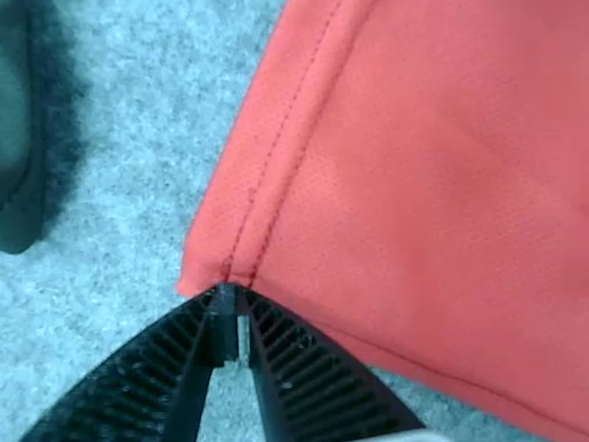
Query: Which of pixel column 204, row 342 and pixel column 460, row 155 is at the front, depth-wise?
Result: Pixel column 204, row 342.
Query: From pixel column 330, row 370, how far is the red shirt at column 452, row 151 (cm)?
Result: 6.4 centimeters.
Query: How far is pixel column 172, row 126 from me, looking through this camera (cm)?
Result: 12.1 centimeters.
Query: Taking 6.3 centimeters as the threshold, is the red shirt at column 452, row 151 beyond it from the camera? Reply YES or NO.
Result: YES.
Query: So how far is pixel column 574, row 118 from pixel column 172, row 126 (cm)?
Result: 9.6 centimeters.
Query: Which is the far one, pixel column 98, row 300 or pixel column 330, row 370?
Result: Pixel column 98, row 300.
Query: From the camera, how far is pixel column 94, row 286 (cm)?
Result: 12.3 centimeters.
